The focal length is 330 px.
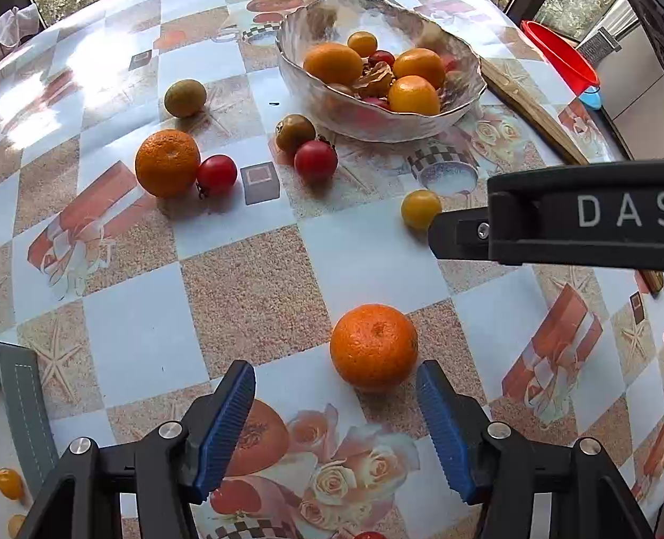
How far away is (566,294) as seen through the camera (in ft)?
0.586

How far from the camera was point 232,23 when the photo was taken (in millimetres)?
216

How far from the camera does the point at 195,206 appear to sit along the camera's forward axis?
0.549ft

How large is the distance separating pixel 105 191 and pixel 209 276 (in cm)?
9.4

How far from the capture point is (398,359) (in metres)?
0.127

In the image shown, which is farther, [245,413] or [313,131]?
[313,131]

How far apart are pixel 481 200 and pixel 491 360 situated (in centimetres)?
9.9

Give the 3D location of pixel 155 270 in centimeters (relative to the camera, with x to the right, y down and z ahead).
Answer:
(-9.3, 0.0, 15.5)

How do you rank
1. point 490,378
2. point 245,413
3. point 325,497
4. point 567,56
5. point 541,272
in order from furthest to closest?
point 567,56
point 541,272
point 490,378
point 325,497
point 245,413

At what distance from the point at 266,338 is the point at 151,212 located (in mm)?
97

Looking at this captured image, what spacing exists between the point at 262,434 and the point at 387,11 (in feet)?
0.919

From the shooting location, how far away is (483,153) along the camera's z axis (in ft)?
0.658

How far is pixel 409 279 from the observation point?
0.169 m

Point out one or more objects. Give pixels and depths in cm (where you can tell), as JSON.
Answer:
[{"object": "red tomato", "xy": [217, 176], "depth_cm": 15.6}, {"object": "mandarin", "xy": [168, 163], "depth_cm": 14.3}, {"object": "glass bowl", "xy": [424, 124]}]

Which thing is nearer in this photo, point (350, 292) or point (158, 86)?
point (350, 292)

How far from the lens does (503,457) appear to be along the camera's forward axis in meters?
0.060

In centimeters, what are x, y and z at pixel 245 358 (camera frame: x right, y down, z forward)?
(-4.2, 4.2, 14.9)

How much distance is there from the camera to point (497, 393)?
15.6 cm
